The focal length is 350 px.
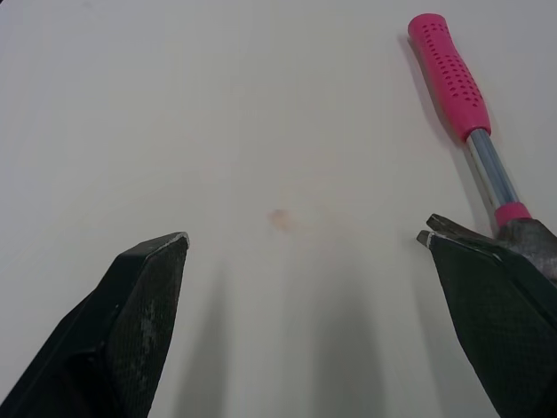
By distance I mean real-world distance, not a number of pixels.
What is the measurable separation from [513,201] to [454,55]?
92mm

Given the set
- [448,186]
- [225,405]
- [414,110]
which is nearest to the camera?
[225,405]

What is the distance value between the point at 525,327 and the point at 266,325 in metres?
0.079

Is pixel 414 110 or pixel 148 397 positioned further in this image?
pixel 414 110

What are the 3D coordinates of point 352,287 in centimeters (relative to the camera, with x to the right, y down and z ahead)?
(2.7, 2.9, 12.9)

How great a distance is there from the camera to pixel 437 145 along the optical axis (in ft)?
0.550

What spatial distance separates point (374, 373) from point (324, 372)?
1.6cm

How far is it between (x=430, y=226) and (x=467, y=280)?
58mm

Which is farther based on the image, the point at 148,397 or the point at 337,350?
the point at 337,350

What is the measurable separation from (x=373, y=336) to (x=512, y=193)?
0.082m

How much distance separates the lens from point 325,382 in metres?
0.112

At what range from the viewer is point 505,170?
0.159 meters

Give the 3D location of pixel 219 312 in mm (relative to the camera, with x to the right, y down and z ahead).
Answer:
(-21, 37, 124)

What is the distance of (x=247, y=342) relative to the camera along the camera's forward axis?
119 mm

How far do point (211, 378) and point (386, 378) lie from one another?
0.184ft

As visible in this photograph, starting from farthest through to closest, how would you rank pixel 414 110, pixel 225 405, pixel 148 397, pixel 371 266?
pixel 414 110 > pixel 371 266 > pixel 225 405 > pixel 148 397

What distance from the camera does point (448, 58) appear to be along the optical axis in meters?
0.184

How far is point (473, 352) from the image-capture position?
79 millimetres

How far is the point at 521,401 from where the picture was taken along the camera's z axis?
0.212 ft

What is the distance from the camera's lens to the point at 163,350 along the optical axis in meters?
0.079

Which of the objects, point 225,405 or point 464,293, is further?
point 225,405

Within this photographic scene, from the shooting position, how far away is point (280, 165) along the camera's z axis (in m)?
0.161

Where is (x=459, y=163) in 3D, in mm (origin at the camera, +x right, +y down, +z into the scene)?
(84, -21, 161)
